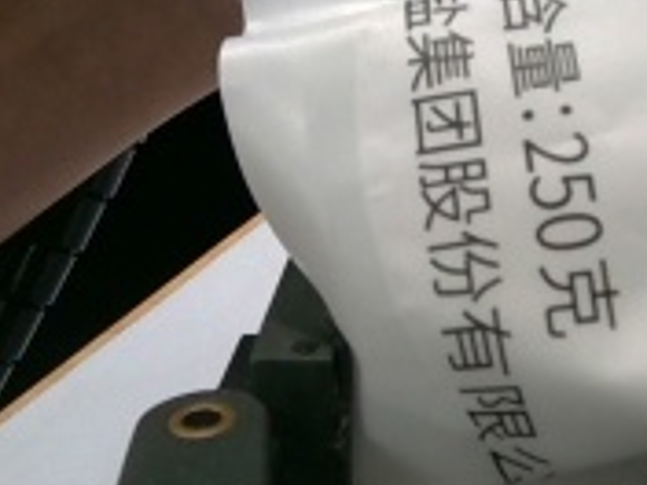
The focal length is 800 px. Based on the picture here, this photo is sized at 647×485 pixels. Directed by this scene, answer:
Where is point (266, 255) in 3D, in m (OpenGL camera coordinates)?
(-0.029, -0.007, -0.441)

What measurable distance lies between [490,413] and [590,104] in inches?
1.10

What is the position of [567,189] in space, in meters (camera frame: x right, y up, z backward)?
(0.021, 0.004, -0.065)

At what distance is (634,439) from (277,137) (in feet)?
0.14

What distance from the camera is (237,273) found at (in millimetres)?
438

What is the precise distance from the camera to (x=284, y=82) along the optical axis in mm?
74

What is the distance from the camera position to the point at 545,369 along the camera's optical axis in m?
0.07

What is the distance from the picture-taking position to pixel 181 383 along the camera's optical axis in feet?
1.20

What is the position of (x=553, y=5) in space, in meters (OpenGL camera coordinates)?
(0.020, 0.021, -0.069)

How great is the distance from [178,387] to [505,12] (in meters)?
0.32

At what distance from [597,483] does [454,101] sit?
1.53 inches

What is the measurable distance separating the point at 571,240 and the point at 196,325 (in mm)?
353

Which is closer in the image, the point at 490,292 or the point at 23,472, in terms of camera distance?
the point at 490,292

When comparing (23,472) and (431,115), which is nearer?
(431,115)

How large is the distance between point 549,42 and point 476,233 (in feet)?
0.06

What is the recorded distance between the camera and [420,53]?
0.231 feet

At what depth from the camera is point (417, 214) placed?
0.226 feet

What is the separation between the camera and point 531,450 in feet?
0.23

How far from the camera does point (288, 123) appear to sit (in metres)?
0.07

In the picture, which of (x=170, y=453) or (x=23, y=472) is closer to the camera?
(x=170, y=453)

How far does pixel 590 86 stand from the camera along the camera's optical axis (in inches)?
2.60
